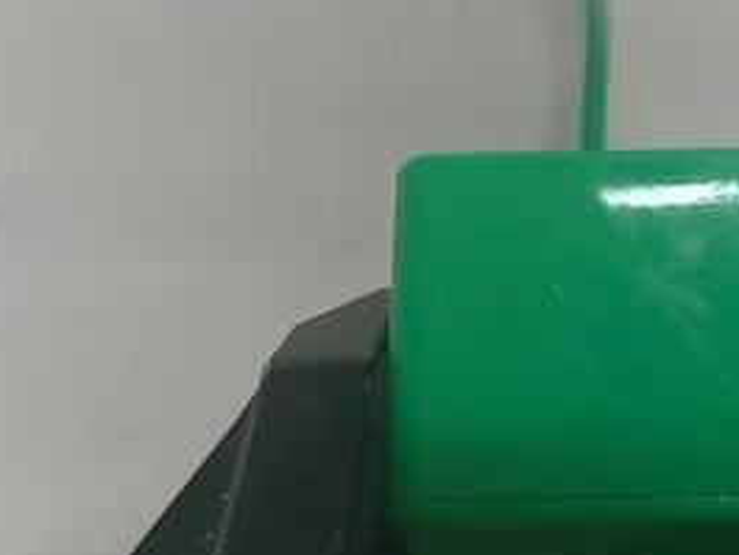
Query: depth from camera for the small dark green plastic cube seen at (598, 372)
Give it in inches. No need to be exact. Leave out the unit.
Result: 3
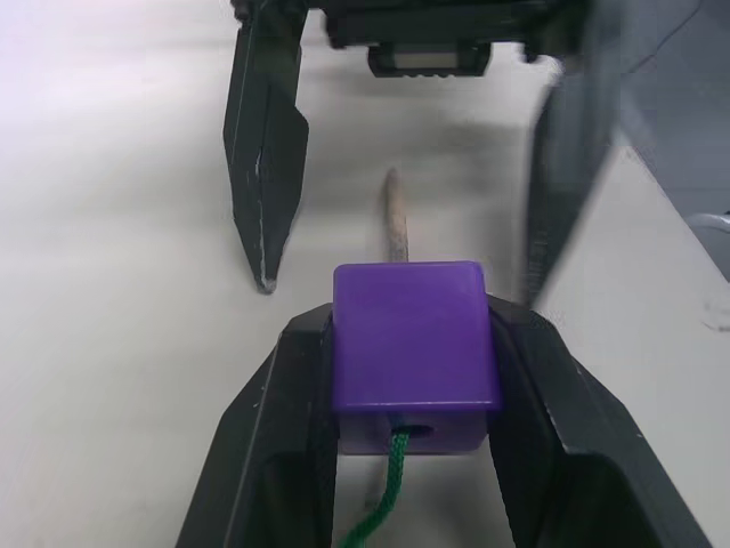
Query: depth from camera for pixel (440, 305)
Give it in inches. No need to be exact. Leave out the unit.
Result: 3
